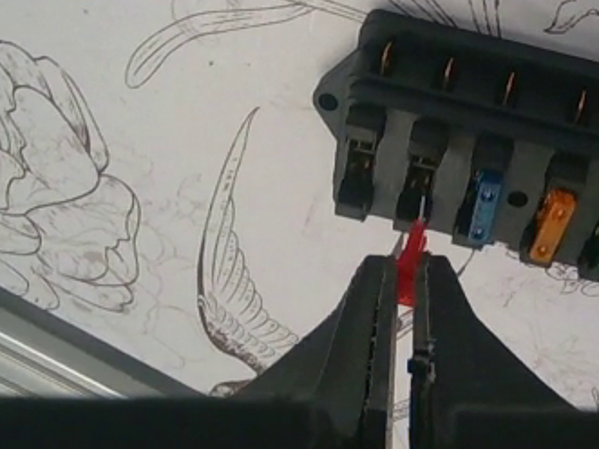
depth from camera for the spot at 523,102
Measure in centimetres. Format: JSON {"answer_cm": 16.0}
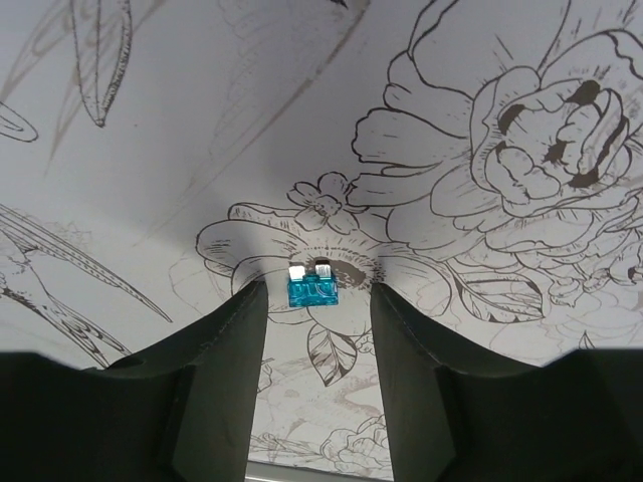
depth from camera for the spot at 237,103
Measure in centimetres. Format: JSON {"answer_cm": 10.4}
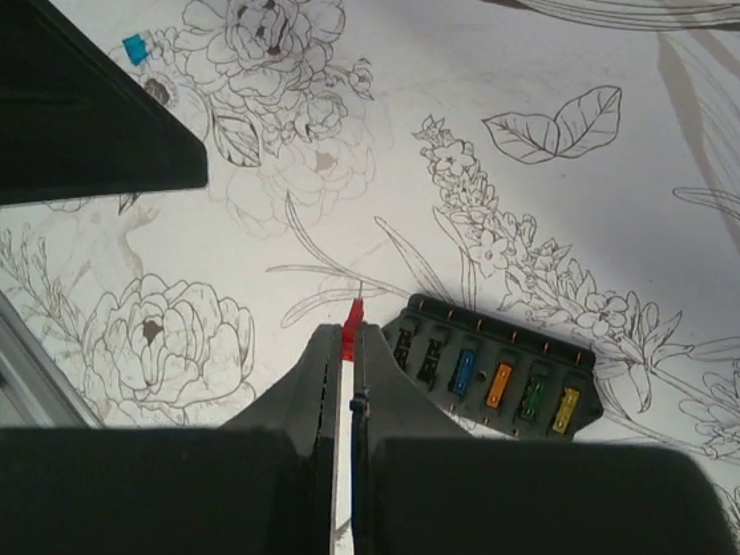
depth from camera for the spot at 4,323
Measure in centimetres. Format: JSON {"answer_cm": 36.8}
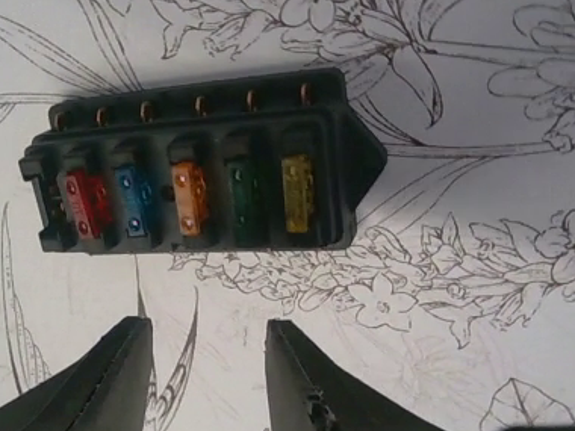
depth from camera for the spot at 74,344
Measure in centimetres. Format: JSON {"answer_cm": 22.9}
